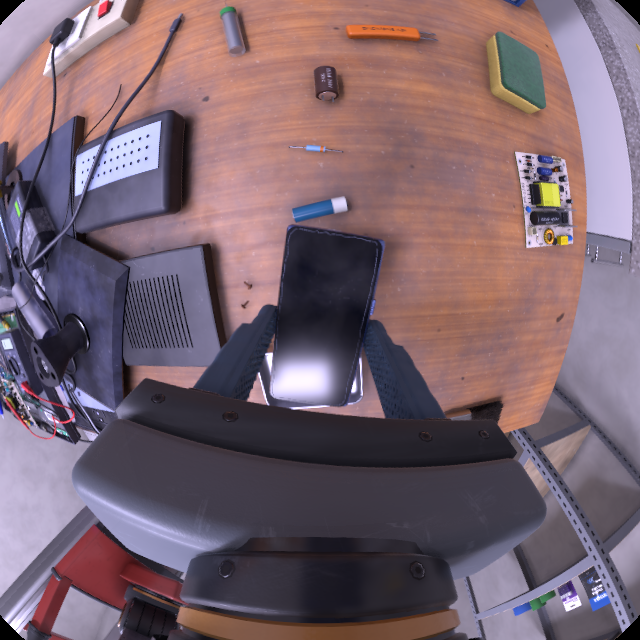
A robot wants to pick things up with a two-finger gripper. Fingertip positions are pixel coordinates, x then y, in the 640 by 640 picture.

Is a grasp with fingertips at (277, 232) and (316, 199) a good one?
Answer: No

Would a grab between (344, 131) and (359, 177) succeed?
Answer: No

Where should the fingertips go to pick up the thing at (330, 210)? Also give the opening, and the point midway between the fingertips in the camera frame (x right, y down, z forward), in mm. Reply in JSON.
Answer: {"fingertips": [[315, 190], [325, 228]], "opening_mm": 37, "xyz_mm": [0, -102, 226]}

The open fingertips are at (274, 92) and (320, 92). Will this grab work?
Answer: No

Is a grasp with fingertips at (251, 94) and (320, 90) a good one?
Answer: No

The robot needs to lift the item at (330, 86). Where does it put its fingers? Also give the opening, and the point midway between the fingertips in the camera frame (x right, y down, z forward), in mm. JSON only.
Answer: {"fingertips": [[302, 89], [348, 88]], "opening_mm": 44, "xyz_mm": [6, -219, 180]}

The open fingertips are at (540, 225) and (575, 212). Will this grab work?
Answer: No

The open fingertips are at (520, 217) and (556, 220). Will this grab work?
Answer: Yes

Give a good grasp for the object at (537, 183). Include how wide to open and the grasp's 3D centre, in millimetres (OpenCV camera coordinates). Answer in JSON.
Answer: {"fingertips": [[516, 189], [558, 182]], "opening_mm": 85, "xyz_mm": [256, -157, 201]}

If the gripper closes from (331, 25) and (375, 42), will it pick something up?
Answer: No

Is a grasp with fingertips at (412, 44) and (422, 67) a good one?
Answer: No

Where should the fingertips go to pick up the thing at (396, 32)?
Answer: [[385, 23], [394, 46]]

